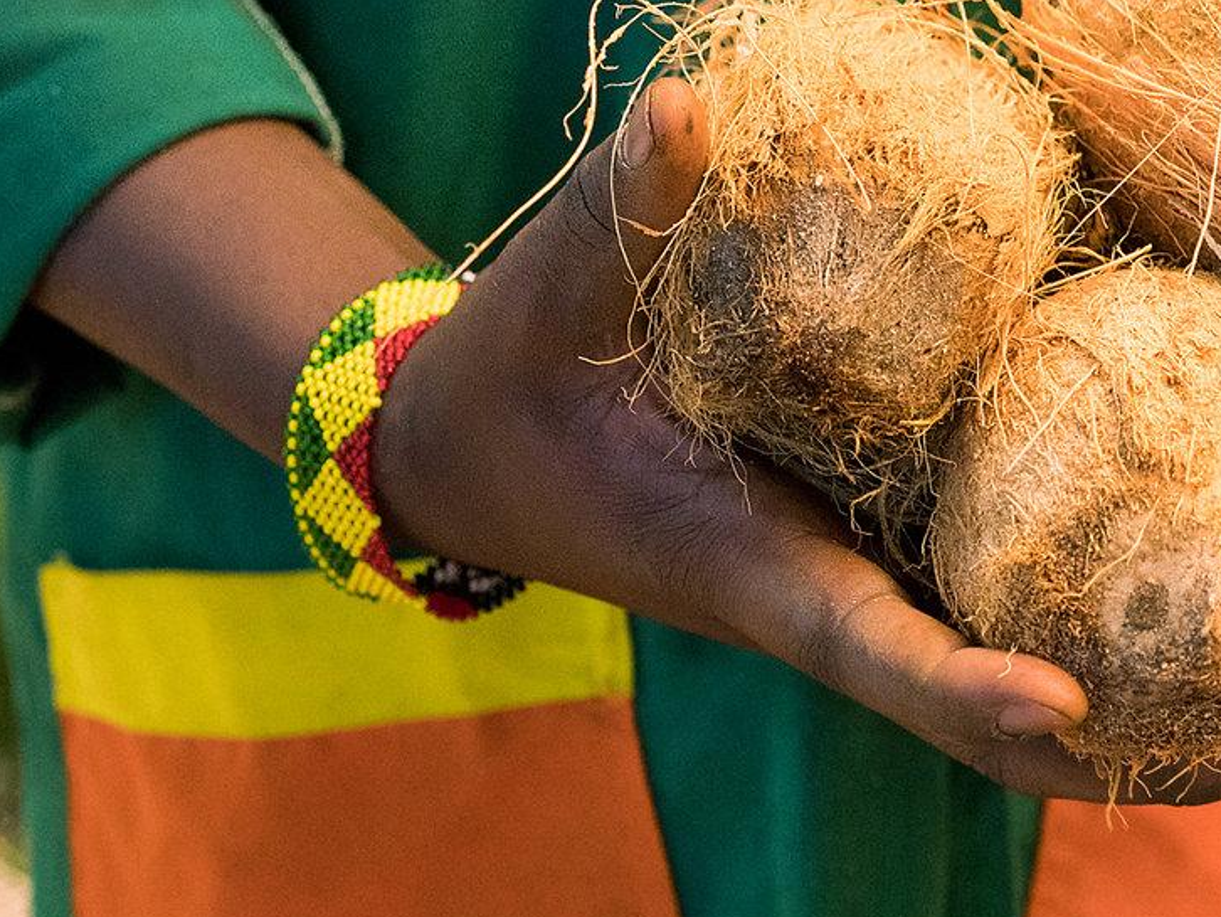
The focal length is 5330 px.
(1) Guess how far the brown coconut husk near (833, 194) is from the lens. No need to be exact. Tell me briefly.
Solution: Somewhere near 1043 millimetres.
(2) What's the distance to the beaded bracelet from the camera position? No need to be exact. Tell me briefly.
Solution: 1079 millimetres from the camera.
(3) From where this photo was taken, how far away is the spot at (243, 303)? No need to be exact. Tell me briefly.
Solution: Its depth is about 1092 millimetres.
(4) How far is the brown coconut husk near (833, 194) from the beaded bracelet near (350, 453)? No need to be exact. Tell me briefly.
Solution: About 121 millimetres, straight-line.
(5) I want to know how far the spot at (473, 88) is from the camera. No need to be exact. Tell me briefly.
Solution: It's roughly 1190 millimetres from the lens.
